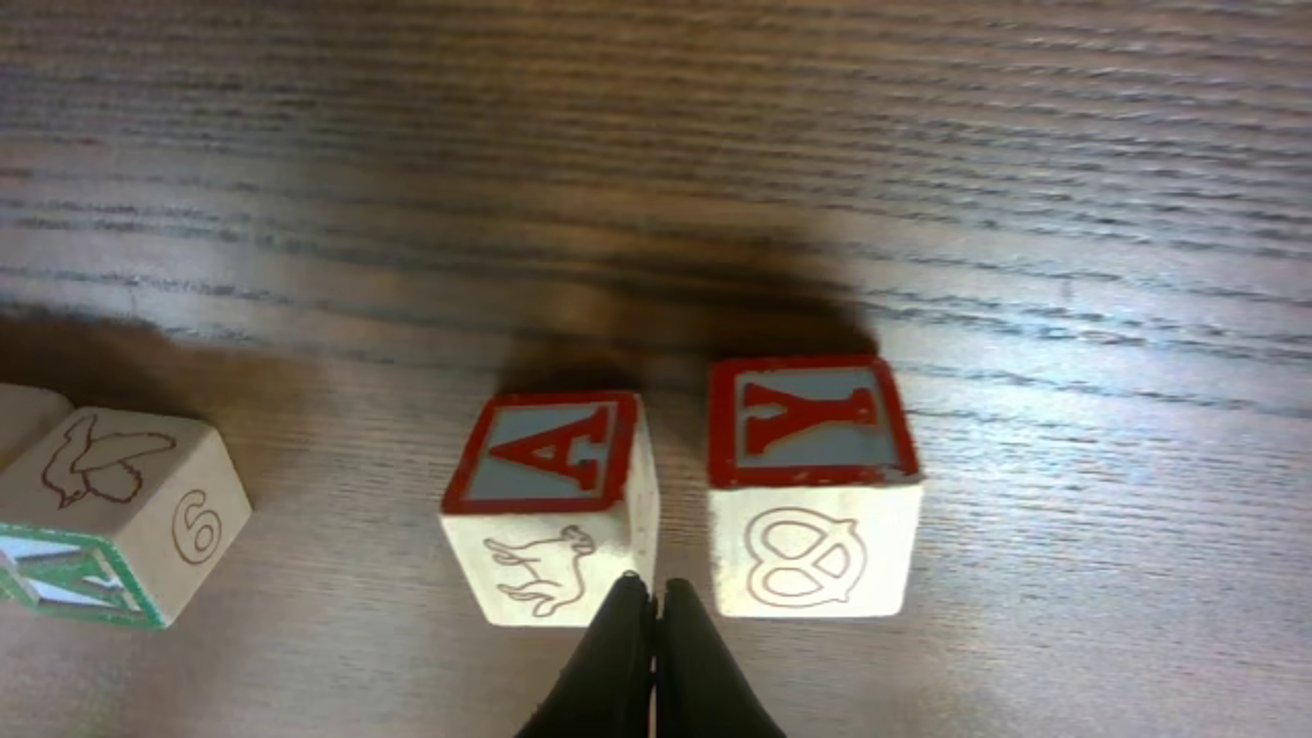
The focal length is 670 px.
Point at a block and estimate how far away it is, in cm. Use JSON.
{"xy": [548, 501], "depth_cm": 10.2}
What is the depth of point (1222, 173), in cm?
8.9
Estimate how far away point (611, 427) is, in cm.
11.3
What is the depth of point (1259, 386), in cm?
10.9
